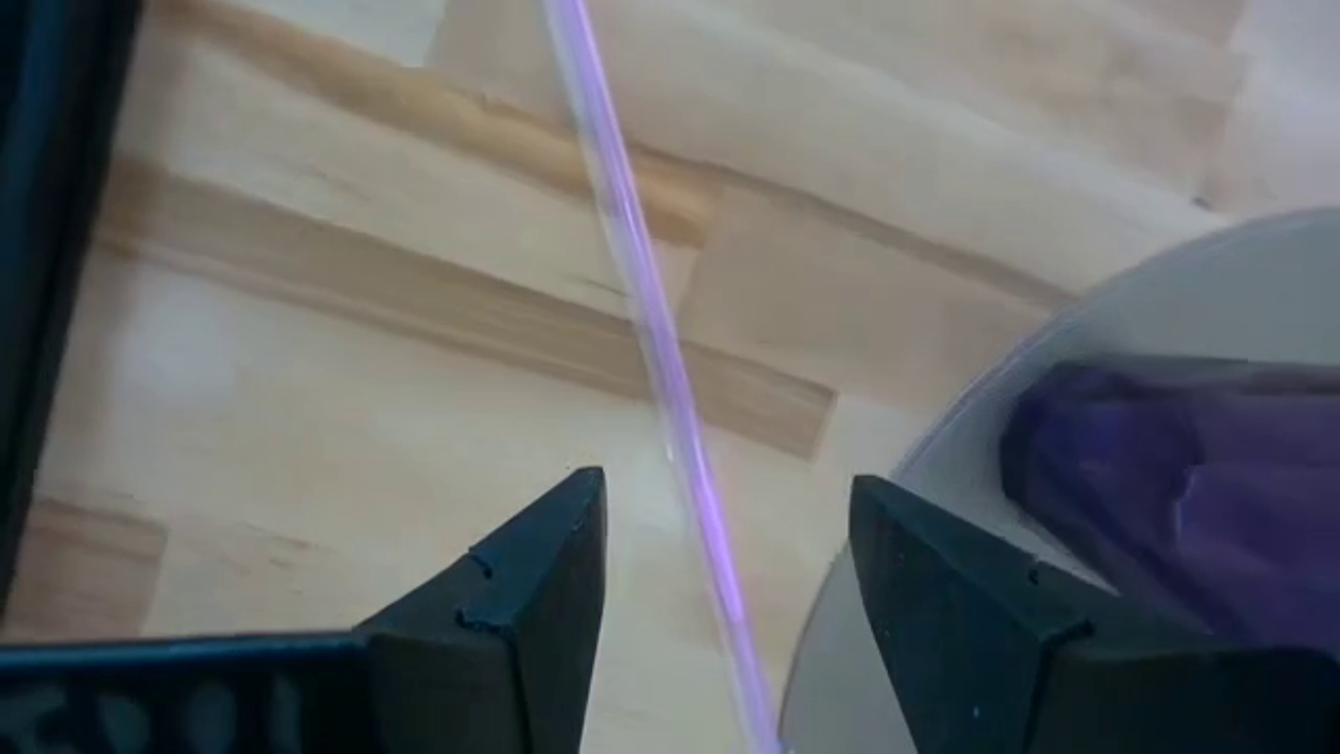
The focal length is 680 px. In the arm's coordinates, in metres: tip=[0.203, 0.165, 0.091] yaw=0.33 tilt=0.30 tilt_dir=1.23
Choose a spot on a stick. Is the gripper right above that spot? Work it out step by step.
Stick: at (656, 336)
Spot straight below the gripper: (658, 416)
Error right in the image ≈ -0.001 m
Error up in the image ≈ 0.022 m
Image right, in the arm's axes = (cos(yaw), sin(yaw)) = (cos(0.33), sin(0.33)) = (0.946, 0.324)
Image up, in the arm's axes = (-sin(yaw), cos(yaw)) = (-0.324, 0.946)
Move = error right · image right + error up · image up = -0.001 · (0.946, 0.324) + 0.022 · (-0.324, 0.946) = (-0.008, 0.020) m
Goal = tip + move = (0.203, 0.165) + (-0.008, 0.020) = (0.195, 0.185) m
Distance to move = √((-0.008)² + 0.020²) = 0.022 m
Lined up (within 0.02 m)? 0.022 ≥ 0.02, so no
